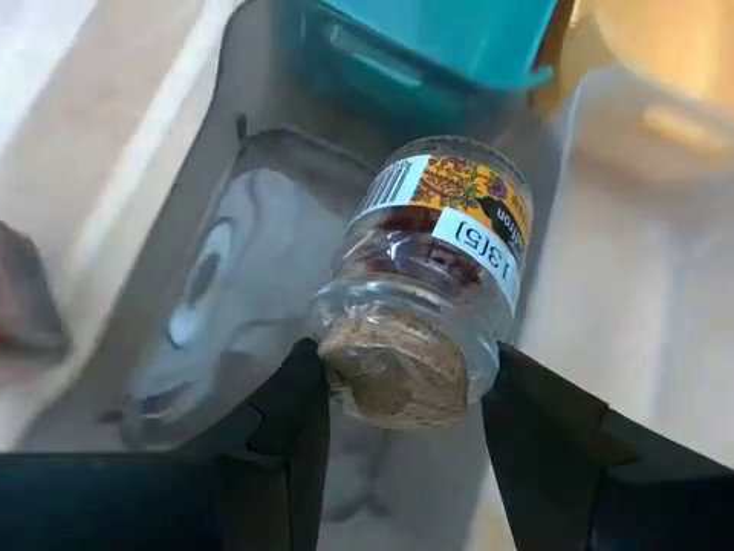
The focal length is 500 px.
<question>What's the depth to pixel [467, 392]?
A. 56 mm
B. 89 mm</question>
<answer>B</answer>
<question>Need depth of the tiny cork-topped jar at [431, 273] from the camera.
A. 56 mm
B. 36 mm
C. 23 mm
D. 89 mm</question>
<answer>D</answer>
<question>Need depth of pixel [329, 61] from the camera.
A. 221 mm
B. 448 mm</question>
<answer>A</answer>
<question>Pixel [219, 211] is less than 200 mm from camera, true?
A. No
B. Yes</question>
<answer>A</answer>
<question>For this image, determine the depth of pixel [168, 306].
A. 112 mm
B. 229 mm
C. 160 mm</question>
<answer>B</answer>
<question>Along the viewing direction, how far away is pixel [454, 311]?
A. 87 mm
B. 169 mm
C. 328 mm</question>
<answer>A</answer>
